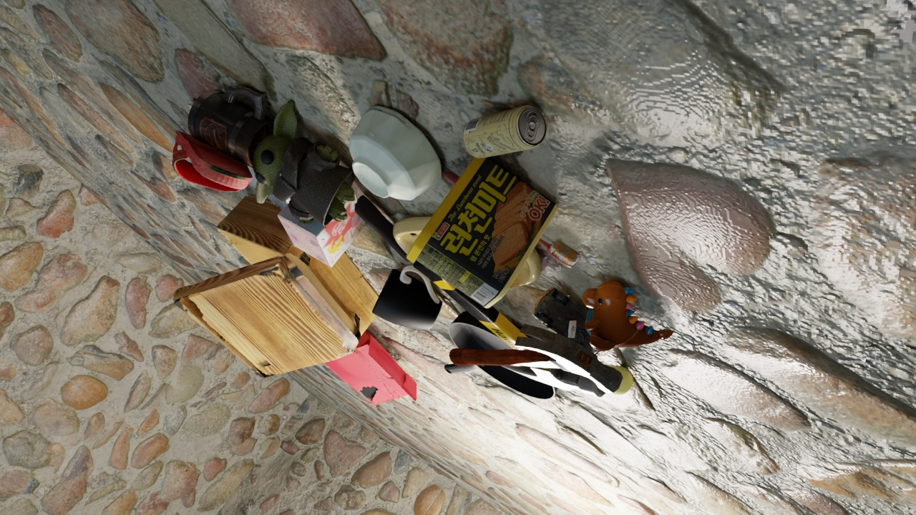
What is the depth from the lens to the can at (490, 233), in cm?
67.7
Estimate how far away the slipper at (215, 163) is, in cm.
96.0
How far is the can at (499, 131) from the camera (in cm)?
60.3
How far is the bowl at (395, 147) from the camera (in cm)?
75.5
